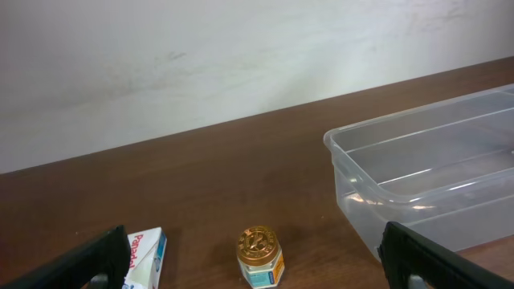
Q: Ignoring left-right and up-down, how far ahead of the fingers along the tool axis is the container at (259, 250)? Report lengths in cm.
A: 10.0
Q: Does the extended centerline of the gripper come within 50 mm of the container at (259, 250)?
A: no
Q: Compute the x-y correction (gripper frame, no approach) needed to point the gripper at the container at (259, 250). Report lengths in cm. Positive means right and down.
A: 0.2, 11.7
